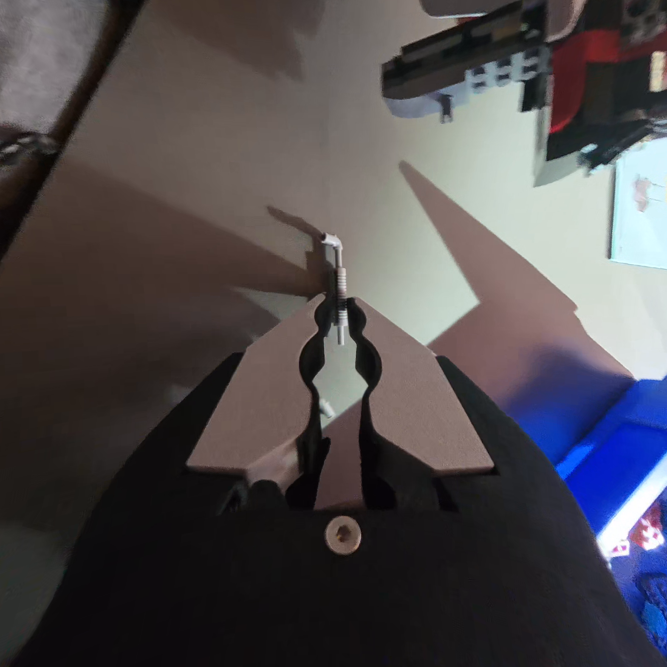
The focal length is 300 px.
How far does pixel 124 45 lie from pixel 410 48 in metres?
0.122

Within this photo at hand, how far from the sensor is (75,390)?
0.437 ft

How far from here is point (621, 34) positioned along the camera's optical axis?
0.079 m

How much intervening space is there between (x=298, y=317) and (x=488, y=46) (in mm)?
116

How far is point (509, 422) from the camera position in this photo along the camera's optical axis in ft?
0.244

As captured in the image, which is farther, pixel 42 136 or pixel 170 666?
pixel 42 136

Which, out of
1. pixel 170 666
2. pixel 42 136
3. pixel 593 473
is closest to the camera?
pixel 170 666

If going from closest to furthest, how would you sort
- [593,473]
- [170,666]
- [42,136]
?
[170,666] → [42,136] → [593,473]

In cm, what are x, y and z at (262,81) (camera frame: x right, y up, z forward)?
(-3.3, 12.1, 14.5)

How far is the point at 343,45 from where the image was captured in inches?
6.01

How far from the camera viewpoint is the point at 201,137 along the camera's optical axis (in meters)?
0.140

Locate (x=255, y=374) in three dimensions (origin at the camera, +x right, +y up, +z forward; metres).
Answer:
(-0.022, -0.012, 0.089)

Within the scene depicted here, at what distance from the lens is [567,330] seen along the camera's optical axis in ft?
0.630

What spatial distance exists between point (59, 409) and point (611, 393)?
0.314 metres

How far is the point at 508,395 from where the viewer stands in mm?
184

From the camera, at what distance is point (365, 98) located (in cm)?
15.6

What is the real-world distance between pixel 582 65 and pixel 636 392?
0.205 meters

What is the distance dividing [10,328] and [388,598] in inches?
6.49

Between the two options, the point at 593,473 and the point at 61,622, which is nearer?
the point at 61,622

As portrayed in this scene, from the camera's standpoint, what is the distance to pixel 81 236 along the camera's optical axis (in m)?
0.132

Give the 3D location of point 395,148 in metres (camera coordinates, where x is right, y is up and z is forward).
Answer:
(0.035, 0.100, 0.161)

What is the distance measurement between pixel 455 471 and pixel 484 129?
0.638 ft
